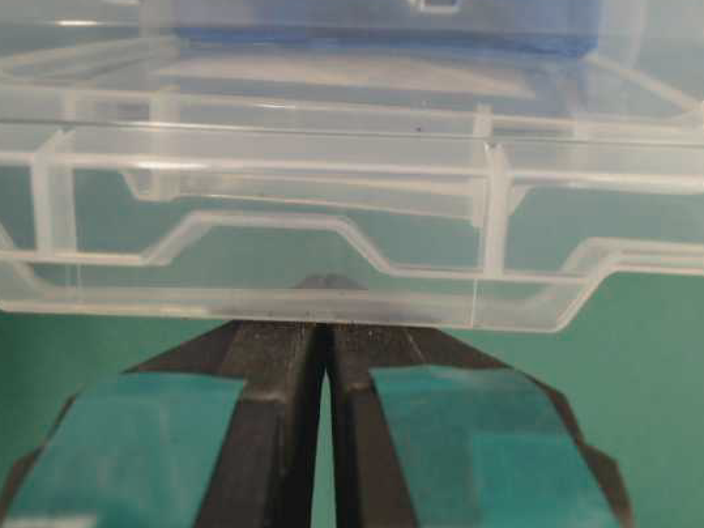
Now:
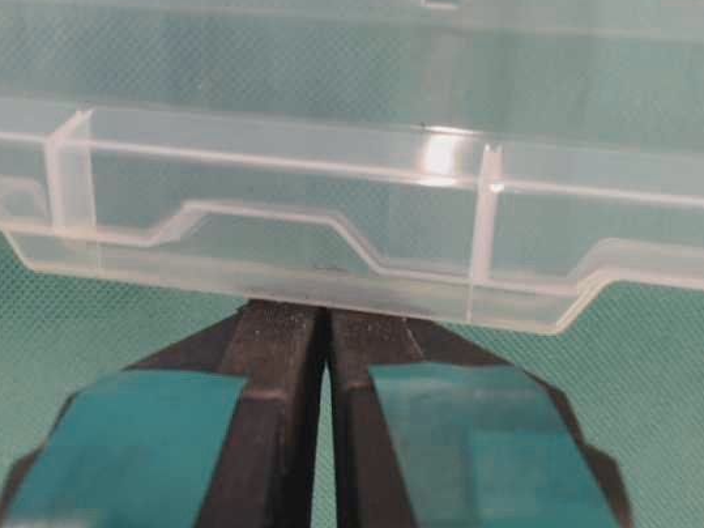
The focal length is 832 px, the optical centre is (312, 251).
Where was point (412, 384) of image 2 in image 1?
moved
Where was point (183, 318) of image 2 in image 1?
out of view
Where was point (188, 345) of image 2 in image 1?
on the gripper
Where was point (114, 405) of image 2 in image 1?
on the gripper
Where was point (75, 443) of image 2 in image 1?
on the gripper
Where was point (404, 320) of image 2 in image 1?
moved
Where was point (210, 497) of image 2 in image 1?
on the gripper
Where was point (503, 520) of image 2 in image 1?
on the gripper
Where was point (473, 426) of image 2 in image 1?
on the gripper
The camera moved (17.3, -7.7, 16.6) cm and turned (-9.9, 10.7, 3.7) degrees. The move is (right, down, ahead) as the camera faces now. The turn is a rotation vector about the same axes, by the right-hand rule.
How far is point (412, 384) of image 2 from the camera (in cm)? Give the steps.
In image 1: it moved, so can't triangulate
Estimated depth ≈ 8.6 cm
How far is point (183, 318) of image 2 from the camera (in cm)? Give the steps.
In image 1: out of view, so can't triangulate
Estimated depth ≈ 19.4 cm
